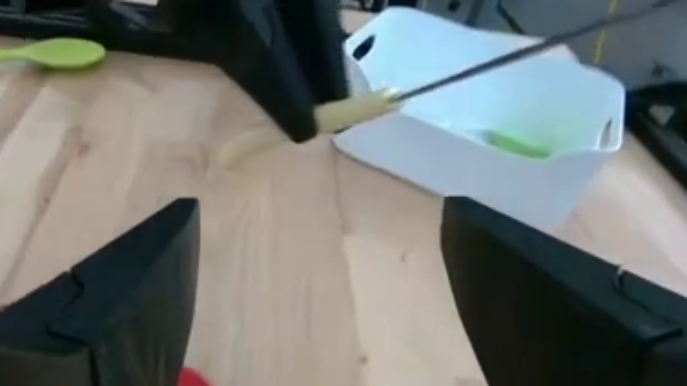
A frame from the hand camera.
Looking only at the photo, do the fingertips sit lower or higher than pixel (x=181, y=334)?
higher

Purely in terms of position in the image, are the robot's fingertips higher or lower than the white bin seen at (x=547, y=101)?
lower

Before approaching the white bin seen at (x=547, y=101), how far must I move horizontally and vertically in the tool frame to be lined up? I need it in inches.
right by 8.8; down by 3.9

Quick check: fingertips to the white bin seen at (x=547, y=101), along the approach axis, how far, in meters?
0.364

